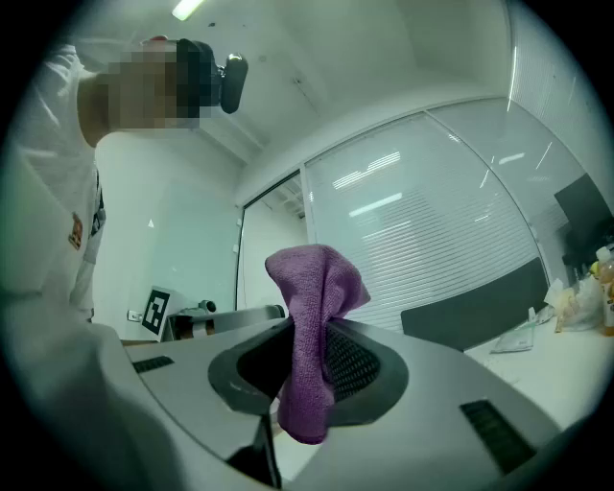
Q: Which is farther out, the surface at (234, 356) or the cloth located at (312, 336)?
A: The cloth located at (312, 336)
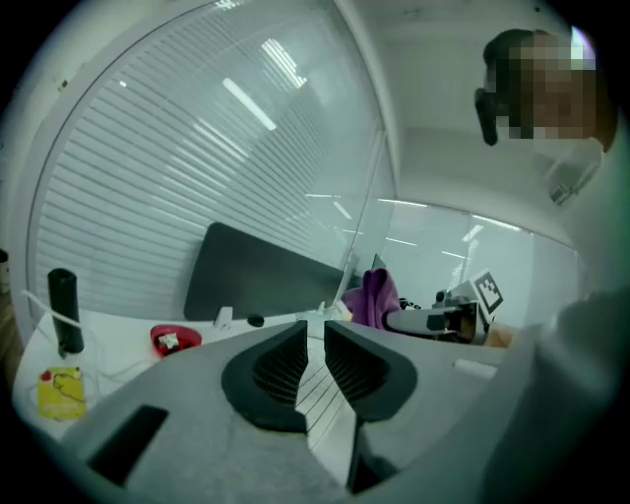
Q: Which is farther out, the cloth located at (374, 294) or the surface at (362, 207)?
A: The surface at (362, 207)
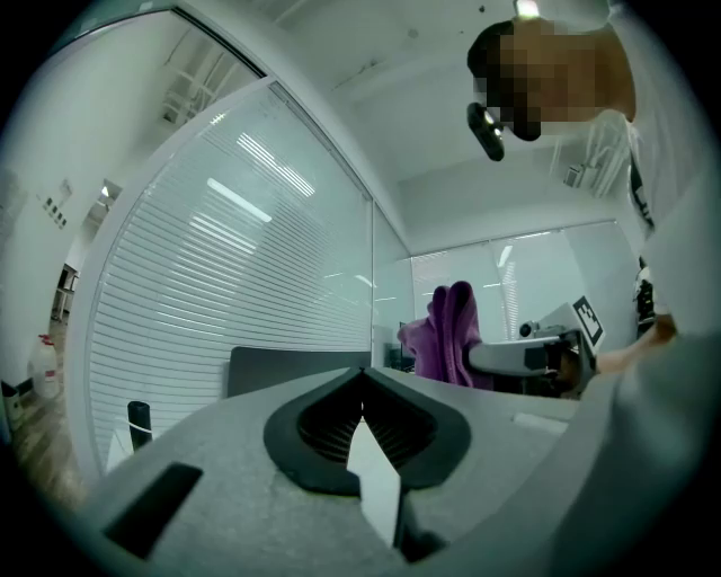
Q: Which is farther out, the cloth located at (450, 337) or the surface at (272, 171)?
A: The surface at (272, 171)
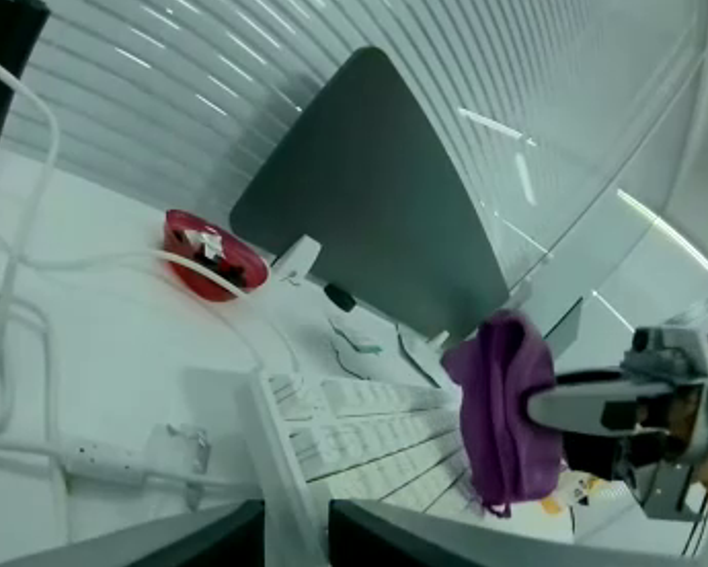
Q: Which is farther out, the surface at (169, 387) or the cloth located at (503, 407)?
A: The cloth located at (503, 407)
